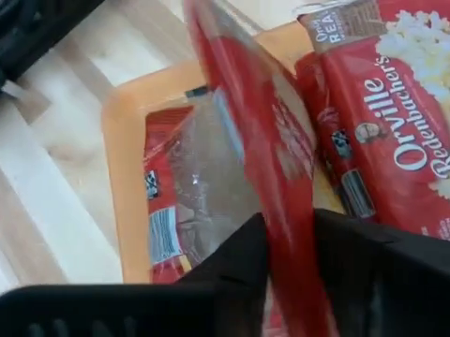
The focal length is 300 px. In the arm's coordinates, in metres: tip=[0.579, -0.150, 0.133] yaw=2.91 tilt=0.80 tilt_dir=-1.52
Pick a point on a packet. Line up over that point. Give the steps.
Packet: pixel (251, 82)
Spot straight below the gripper: (289, 224)
Gap right in the picture ≈ -0.008 m
Gap up in the picture ≈ 0.051 m
Picture right, in the arm's axes = (cos(yaw), sin(yaw)) = (cos(2.91), sin(2.91)) = (-0.973, 0.230)
Picture up, in the arm's axes = (-sin(yaw), cos(yaw)) = (-0.230, -0.973)
Move = gap right * picture right + gap up * picture up = -0.008 * (-0.973, 0.230) + 0.051 * (-0.230, -0.973) = (-0.004, -0.051) m
New position = tip + move = (0.579, -0.150) + (-0.004, -0.051) = (0.575, -0.201) m
Length of the move = sqrt((-0.004)^2 + (-0.051)^2) = 0.051 m
Lined up before the move (within 0.02 m)? 0.051 >= 0.02, so no
